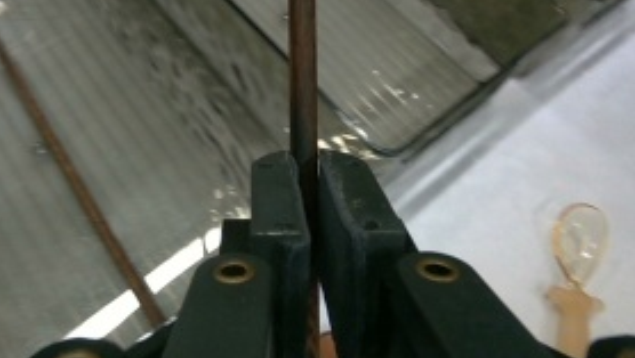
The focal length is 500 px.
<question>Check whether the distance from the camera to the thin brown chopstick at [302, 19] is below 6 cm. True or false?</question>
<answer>false</answer>
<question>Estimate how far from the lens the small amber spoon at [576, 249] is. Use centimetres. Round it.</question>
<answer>30</answer>
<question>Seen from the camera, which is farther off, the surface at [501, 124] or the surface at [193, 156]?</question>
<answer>surface at [501, 124]</answer>
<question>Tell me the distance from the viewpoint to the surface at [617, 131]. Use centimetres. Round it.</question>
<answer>35</answer>
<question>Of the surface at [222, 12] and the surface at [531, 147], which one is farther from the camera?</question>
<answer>surface at [531, 147]</answer>
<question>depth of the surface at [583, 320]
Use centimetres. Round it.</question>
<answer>27</answer>
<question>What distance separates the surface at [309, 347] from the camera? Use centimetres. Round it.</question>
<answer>9</answer>
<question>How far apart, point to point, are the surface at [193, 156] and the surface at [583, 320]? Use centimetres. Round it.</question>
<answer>22</answer>
